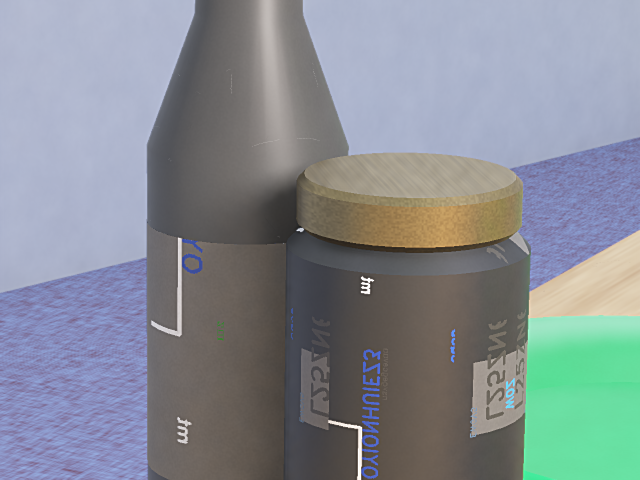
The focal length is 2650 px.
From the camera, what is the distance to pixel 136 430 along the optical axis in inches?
126.31

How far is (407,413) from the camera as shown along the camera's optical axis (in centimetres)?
70.9

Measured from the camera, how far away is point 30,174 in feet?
12.561

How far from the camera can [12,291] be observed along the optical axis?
12.573 feet

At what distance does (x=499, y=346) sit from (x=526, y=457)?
0.219 meters

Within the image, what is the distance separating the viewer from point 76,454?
311.6 centimetres

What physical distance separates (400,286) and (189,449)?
0.367ft

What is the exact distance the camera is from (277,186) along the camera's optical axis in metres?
0.760

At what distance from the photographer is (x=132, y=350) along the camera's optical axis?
139.54 inches

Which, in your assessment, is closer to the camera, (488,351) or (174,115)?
(488,351)

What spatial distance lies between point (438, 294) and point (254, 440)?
0.329ft

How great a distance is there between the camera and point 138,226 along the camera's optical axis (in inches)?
158.04

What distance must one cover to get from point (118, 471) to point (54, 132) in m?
0.911

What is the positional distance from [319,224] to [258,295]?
0.060 m

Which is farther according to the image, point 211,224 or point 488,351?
point 211,224

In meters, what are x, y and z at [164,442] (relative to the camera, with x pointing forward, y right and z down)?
(0.789, -0.046, 0.060)

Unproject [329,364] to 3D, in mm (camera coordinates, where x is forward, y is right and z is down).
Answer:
(714, 3, 34)

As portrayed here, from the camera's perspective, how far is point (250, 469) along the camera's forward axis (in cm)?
77.8

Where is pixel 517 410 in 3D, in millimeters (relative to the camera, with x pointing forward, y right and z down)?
(729, 54, 47)

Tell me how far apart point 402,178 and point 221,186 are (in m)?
0.062
